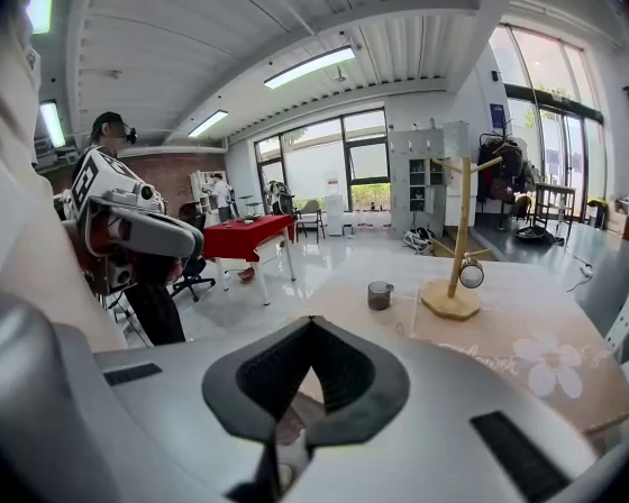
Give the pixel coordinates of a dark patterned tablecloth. No dark patterned tablecloth in this image
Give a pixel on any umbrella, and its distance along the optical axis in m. Not in frame
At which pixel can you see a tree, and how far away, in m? (457, 244), 0.31 m
